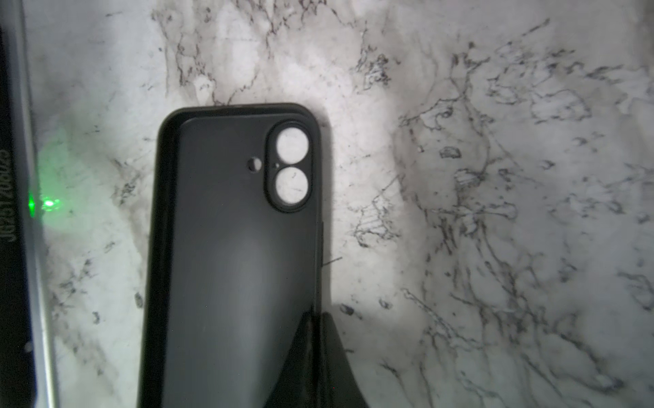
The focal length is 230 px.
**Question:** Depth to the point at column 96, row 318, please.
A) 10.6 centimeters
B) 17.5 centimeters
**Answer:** A

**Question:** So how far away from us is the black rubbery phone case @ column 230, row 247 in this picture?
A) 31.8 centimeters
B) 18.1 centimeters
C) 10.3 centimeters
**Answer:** C

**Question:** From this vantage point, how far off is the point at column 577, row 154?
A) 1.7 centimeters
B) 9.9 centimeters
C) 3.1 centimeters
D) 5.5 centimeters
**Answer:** B

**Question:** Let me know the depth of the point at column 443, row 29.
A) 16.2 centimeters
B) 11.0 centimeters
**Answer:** B

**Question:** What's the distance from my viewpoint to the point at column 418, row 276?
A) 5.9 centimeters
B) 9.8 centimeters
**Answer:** B

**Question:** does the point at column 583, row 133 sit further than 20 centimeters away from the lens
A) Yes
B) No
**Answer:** B

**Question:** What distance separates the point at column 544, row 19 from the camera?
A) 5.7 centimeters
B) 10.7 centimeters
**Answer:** B

